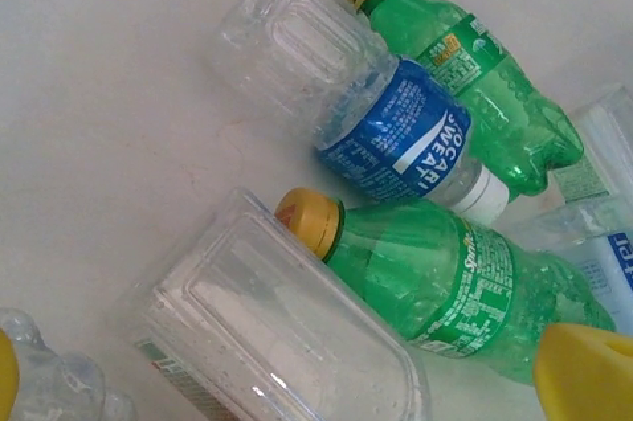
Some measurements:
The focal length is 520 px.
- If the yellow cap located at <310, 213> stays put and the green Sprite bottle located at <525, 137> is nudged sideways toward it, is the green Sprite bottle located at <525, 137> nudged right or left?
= left
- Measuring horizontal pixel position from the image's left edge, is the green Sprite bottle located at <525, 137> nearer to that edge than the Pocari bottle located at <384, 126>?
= no
